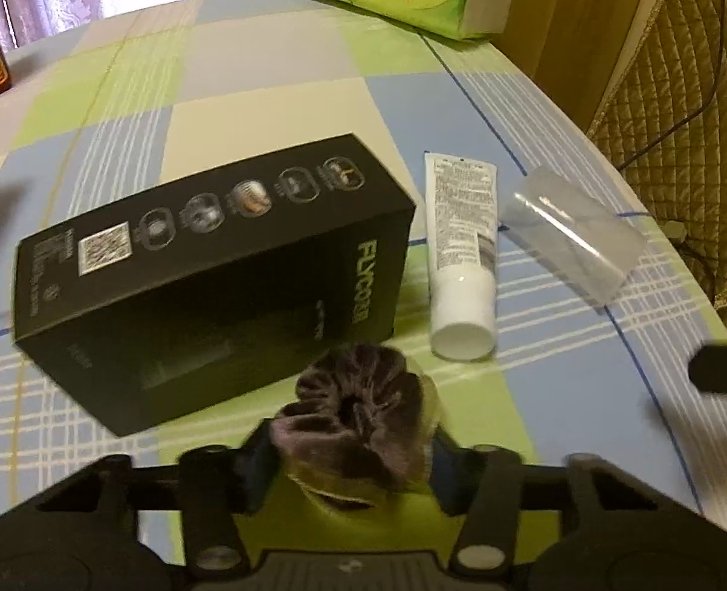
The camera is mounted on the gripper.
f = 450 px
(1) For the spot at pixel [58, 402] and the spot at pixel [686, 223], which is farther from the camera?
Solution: The spot at pixel [686, 223]
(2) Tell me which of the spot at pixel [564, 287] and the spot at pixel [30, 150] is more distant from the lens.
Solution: The spot at pixel [30, 150]
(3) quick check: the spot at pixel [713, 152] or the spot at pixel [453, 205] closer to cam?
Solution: The spot at pixel [453, 205]
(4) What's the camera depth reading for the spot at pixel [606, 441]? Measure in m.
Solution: 0.17 metres
